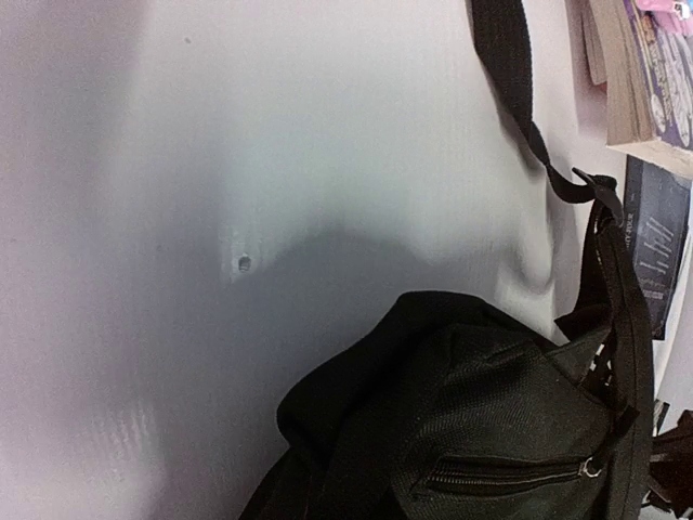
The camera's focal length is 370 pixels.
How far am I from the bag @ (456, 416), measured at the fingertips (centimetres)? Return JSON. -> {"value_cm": 5.8}
